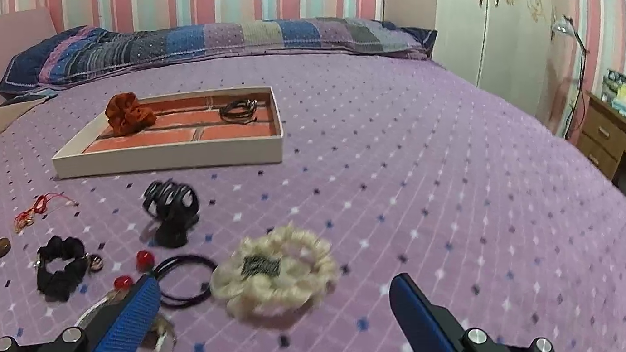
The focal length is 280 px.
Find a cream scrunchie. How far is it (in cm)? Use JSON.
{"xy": [261, 297], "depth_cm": 16.2}
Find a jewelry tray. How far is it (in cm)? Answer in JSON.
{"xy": [230, 146], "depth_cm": 32.7}
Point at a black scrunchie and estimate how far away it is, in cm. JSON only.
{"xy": [57, 285], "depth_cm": 17.1}
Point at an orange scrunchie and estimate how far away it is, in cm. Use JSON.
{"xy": [127, 115], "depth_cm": 41.5}
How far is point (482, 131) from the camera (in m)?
0.458
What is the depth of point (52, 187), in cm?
31.5
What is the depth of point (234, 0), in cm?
142.8
